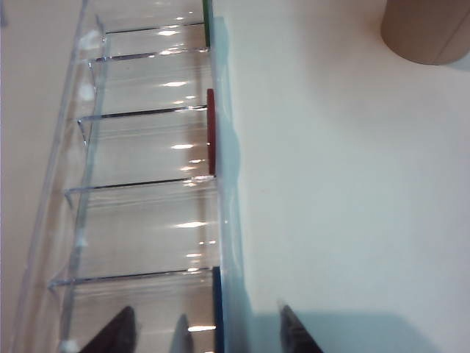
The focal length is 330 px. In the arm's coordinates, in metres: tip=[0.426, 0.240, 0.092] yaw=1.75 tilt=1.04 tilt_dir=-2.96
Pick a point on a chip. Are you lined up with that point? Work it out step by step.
Chip: pixel (218, 309)
Where the gripper would land if it went straight down: (218, 320)
Error right in the image ≈ 0.000 m
Error up in the image ≈ 0.004 m
Image right, in the arm's axes = (cos(yaw), sin(yaw)) = (cos(1.75), sin(1.75)) = (-0.178, 0.984)
Image up, in the arm's axes = (-sin(yaw), cos(yaw)) = (-0.984, -0.178)
Move = error right * image right + error up * image up = 0.000 * (-0.178, 0.984) + 0.004 * (-0.984, -0.178) = (-0.004, -0.001) m
Target = tip + move = (0.426, 0.240) + (-0.004, -0.001) = (0.422, 0.239) m
Distance to move = sqrt((-0.004)^2 + (-0.001)^2) = 0.004 m
Lined up (within 0.02 m)? 0.004 < 0.02, so yes
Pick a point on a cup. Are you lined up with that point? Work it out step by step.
Cup: pixel (426, 30)
Where the gripper would land if it went straight down: (218, 320)
Error right in the image ≈ 0.106 m
Error up in the image ≈ 0.142 m
Image right, in the arm's axes = (cos(yaw), sin(yaw)) = (cos(1.75), sin(1.75)) = (-0.178, 0.984)
Image up, in the arm's axes = (-sin(yaw), cos(yaw)) = (-0.984, -0.178)
Move = error right * image right + error up * image up = 0.106 * (-0.178, 0.984) + 0.142 * (-0.984, -0.178) = (-0.159, 0.079) m
Target = tip + move = (0.426, 0.240) + (-0.159, 0.079) = (0.267, 0.319) m
Distance to move = sqrt((-0.159)^2 + 0.079^2) = 0.178 m
Lined up (within 0.02 m)? 0.178 >= 0.02, so no
